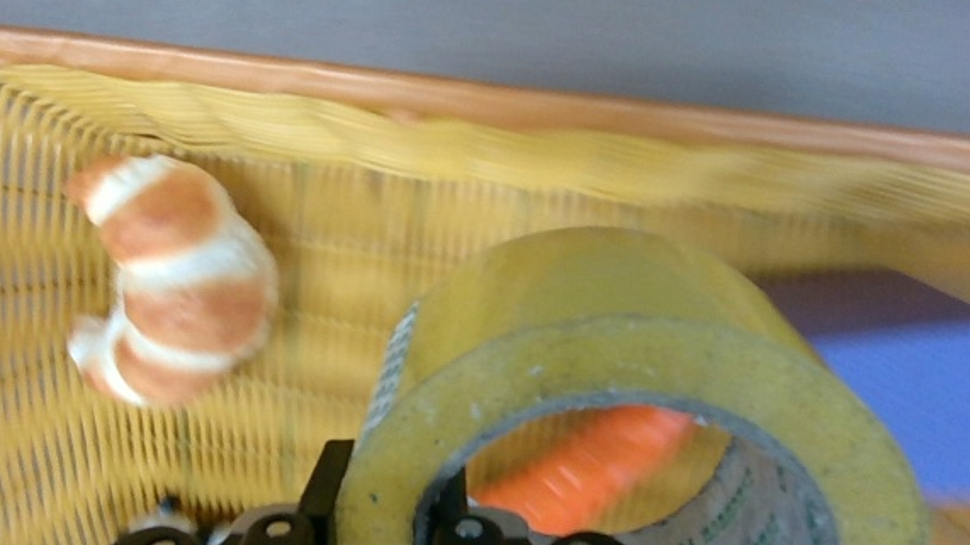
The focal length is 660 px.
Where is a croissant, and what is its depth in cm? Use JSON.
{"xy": [172, 279], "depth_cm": 22.2}
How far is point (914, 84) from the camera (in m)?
0.243
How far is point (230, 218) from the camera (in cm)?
23.3
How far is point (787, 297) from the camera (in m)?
0.241
